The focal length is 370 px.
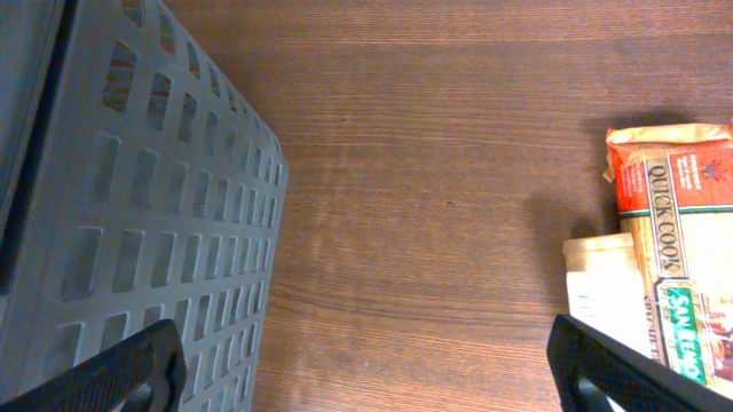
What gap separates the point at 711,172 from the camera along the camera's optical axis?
0.907ft

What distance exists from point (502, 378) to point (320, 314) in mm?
173

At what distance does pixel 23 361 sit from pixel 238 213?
16.1 cm

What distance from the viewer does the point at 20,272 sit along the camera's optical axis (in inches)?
4.50

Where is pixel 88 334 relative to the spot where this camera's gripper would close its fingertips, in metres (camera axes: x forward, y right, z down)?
(0.049, -0.108, 0.016)

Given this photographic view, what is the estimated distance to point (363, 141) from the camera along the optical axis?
0.375 meters

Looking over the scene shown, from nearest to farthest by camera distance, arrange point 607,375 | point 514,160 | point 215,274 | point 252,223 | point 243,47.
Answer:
point 607,375 → point 215,274 → point 252,223 → point 514,160 → point 243,47

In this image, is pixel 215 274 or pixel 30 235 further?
pixel 215 274

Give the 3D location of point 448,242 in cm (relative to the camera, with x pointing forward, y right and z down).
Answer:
(34.5, 7.5, 3.2)

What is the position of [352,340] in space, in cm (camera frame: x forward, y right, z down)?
(35.0, -1.5, 12.6)

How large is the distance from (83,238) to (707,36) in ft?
1.557

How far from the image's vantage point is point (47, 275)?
0.124 metres

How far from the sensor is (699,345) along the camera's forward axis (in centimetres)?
26.3

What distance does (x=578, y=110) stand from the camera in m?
0.338

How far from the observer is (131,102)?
0.153 m

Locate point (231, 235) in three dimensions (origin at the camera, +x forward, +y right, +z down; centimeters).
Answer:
(26.5, -9.7, 2.0)

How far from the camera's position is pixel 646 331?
0.281m

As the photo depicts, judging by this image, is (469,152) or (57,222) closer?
(57,222)

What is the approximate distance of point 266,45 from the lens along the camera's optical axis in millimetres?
412

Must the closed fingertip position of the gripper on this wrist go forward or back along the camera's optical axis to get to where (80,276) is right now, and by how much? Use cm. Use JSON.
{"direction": "forward", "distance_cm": 4.2}

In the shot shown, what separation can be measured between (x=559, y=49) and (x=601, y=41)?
37 mm

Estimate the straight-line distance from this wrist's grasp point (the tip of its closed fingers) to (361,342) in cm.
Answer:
27.0

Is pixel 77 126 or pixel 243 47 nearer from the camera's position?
pixel 77 126

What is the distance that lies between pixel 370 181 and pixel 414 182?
43mm

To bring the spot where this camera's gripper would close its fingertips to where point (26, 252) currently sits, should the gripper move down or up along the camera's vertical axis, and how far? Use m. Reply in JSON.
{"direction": "up", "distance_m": 0.019}

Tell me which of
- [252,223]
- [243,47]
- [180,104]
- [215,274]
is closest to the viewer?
[180,104]

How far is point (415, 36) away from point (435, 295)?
26.0 cm
